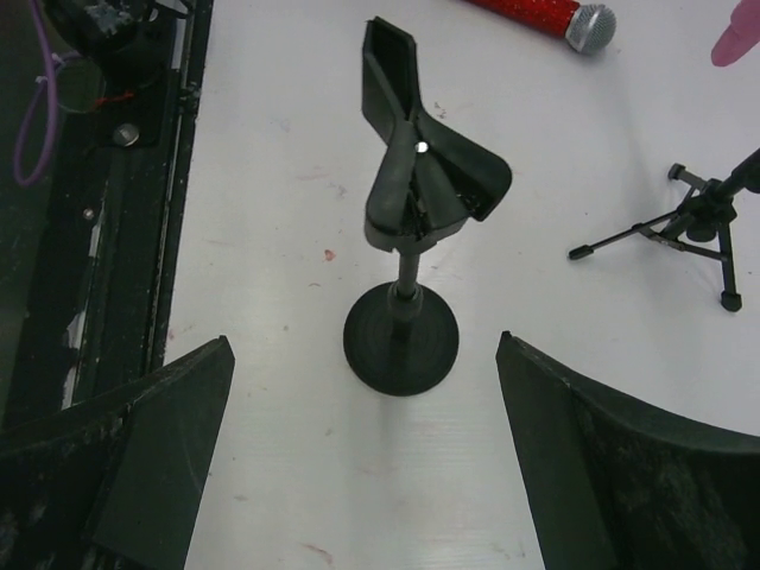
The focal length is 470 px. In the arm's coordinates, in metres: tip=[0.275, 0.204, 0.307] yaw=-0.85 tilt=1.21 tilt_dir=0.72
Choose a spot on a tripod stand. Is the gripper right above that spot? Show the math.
Tripod stand: at (705, 214)
Spot straight below the gripper: (377, 415)
Offset right in the picture ~ 0.281 m
Offset up in the picture ~ 0.154 m
Picture right, in the arm's axes = (cos(yaw), sin(yaw)) = (cos(-0.85), sin(-0.85)) = (0.660, -0.751)
Picture up, in the arm's axes = (-sin(yaw), cos(yaw)) = (0.751, 0.660)
Move = offset right * picture right + offset up * picture up = 0.281 * (0.660, -0.751) + 0.154 * (0.751, 0.660) = (0.301, -0.109) m
New position = tip + move = (0.275, 0.204) + (0.301, -0.109) = (0.576, 0.095) m
Length of the move = sqrt(0.301**2 + (-0.109)**2) = 0.320 m
Lined up (within 0.02 m)? 0.320 >= 0.02, so no
